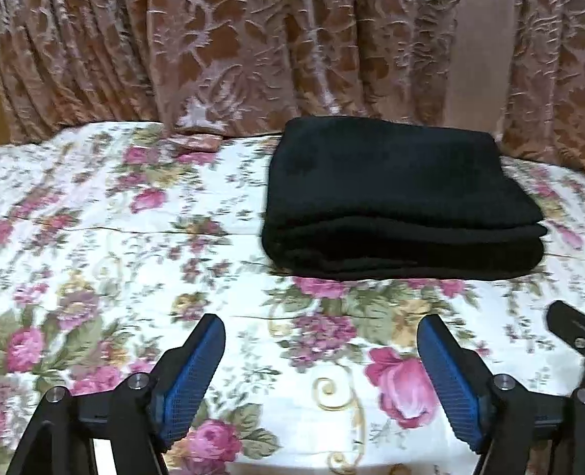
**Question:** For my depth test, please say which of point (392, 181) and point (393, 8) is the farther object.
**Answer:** Point (393, 8).

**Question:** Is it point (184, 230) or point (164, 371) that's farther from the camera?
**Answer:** Point (184, 230).

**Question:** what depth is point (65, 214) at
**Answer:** 36 cm.

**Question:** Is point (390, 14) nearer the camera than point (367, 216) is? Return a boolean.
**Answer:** False

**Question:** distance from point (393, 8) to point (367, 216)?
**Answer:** 34 cm.

